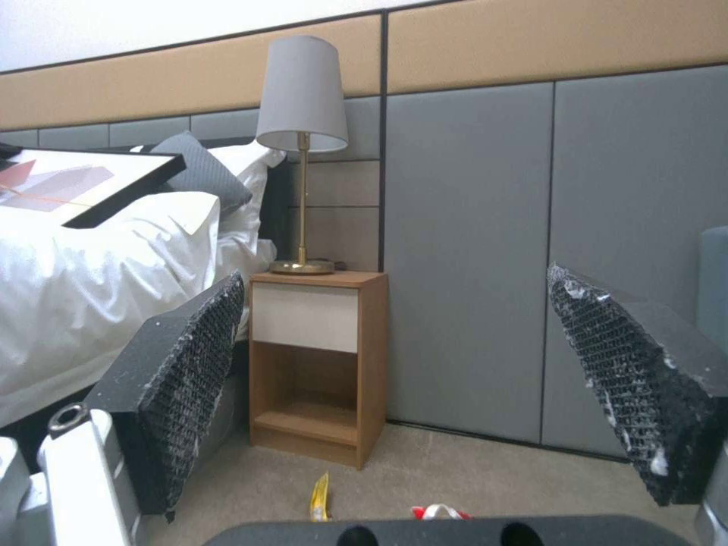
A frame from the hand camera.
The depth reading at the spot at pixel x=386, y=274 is 135 cm.
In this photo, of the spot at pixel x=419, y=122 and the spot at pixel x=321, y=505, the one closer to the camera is the spot at pixel x=321, y=505.
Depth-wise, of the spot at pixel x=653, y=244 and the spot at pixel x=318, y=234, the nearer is the spot at pixel x=653, y=244.
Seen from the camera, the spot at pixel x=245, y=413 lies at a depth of 130 cm.
